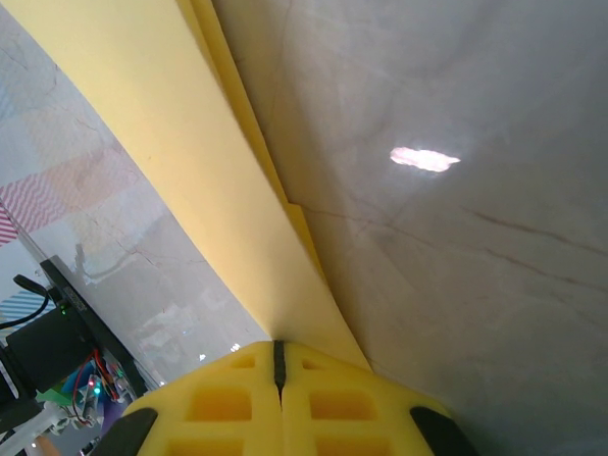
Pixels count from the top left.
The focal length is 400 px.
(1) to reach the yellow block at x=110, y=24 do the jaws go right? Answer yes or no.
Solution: no
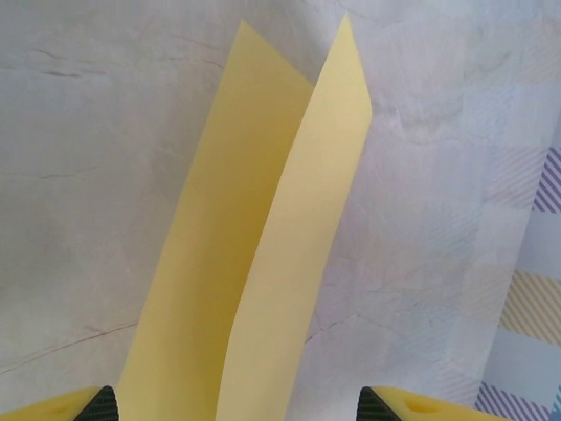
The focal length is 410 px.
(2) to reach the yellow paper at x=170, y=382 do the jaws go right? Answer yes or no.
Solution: no
